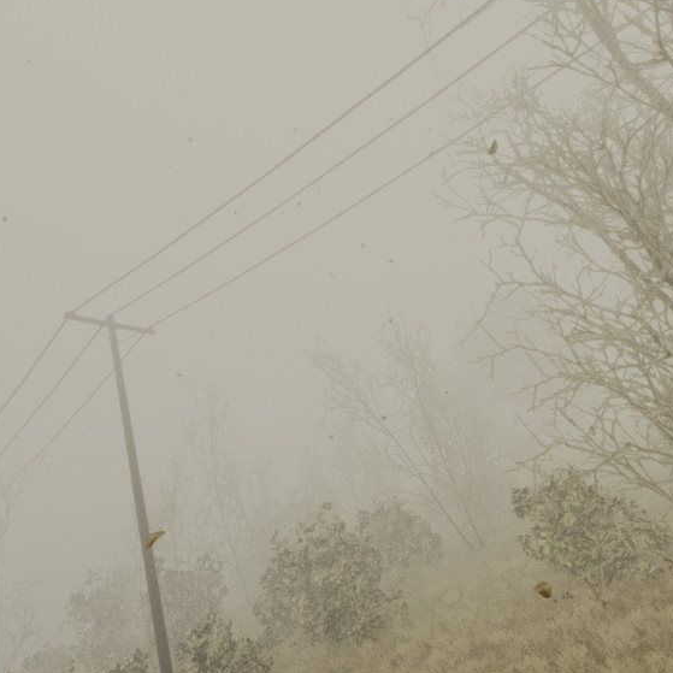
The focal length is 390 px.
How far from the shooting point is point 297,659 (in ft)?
37.4

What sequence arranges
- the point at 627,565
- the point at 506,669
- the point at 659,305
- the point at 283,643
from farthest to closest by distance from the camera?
the point at 659,305
the point at 283,643
the point at 627,565
the point at 506,669

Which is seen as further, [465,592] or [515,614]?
[465,592]

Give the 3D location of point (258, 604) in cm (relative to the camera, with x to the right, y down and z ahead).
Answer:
(-280, 977, 1374)

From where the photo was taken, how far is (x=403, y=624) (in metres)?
10.8

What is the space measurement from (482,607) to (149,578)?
28.5 feet

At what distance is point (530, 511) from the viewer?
850cm

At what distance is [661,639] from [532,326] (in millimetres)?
31827

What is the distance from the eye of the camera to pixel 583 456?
24.5 meters

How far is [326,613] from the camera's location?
431 inches

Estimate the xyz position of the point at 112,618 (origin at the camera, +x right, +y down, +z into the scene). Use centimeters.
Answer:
(-1184, 1503, 2043)

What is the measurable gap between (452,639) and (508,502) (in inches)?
473

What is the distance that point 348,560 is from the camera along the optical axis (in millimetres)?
11135

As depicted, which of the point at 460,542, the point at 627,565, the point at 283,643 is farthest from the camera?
the point at 460,542

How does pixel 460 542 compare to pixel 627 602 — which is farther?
pixel 460 542

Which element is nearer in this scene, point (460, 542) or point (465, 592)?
point (465, 592)

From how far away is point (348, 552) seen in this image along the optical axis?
1184cm

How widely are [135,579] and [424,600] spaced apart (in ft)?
51.1

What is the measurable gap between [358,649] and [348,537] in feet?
9.17

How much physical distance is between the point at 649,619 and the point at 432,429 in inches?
414

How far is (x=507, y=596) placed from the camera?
8.94 metres

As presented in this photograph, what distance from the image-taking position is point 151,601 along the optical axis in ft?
33.4

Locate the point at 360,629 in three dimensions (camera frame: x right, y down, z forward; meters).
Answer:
(0.69, 8.19, 10.43)
